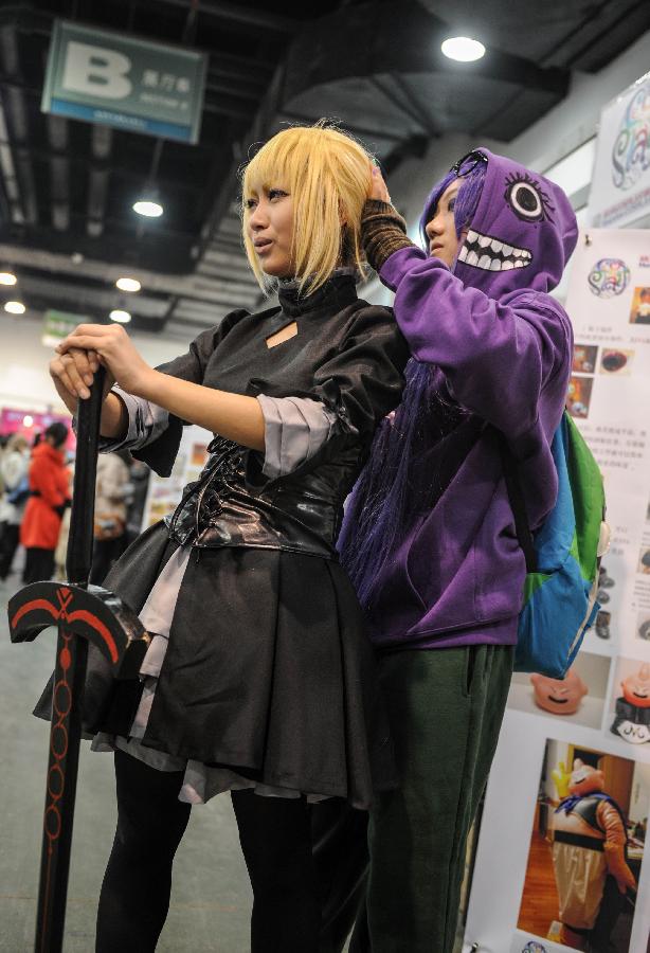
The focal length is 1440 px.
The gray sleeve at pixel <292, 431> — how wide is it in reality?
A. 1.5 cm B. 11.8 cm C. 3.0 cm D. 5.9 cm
B
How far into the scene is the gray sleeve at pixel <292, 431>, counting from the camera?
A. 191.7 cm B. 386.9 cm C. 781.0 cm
A
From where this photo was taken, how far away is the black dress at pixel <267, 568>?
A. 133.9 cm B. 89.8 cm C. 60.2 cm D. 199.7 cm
D
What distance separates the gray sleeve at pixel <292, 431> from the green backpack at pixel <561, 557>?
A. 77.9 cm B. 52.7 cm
B
